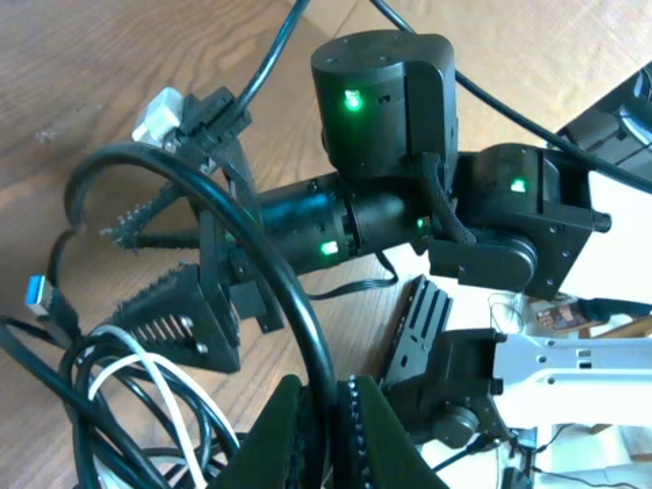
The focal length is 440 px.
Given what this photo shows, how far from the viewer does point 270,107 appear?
2.078 feet

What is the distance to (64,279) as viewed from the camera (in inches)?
15.07

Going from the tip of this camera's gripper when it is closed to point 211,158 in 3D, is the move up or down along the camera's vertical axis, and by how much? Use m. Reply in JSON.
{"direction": "up", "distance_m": 0.077}

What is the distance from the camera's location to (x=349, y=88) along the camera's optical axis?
205 mm

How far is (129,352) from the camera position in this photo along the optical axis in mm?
230

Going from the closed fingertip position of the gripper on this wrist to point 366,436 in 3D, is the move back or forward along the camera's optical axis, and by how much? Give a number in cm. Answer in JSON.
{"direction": "back", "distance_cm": 2.6}

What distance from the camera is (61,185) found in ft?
1.379

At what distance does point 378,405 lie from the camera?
0.079 metres

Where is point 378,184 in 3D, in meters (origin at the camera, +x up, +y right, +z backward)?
(0.034, 0.029, -0.247)

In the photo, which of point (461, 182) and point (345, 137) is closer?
point (345, 137)

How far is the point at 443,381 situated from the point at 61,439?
302 mm

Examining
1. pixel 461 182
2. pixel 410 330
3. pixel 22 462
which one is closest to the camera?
pixel 461 182

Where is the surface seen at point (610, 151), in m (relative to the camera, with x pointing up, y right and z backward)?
(0.699, 2.135, -3.266)

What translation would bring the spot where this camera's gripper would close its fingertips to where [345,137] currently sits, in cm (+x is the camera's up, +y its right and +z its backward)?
(8.7, 1.0, -12.6)

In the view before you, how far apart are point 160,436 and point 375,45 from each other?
1.107ft

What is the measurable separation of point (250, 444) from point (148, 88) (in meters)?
0.553

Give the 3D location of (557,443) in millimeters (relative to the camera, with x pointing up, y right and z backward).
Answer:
(-831, 967, -1816)

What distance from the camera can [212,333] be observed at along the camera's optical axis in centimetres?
22.1

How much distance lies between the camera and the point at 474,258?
22.6 centimetres

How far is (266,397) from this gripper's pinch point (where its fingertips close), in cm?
35.7

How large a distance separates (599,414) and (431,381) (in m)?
0.126

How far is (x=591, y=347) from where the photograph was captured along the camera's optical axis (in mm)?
334

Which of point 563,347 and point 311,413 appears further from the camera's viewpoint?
point 563,347

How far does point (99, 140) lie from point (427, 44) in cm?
38.1

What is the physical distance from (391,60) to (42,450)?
0.354m

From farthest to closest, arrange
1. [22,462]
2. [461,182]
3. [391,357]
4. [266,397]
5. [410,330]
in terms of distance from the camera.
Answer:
[410,330], [391,357], [266,397], [22,462], [461,182]
